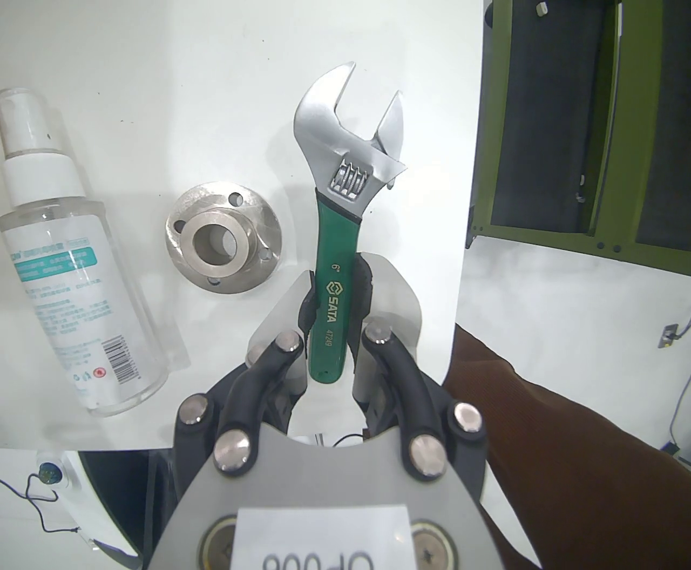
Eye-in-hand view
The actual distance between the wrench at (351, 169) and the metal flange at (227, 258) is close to 7.3 cm.
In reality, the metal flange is 5.8 cm wide.
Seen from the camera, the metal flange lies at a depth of 12.8 cm.
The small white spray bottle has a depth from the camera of 9.5 cm.
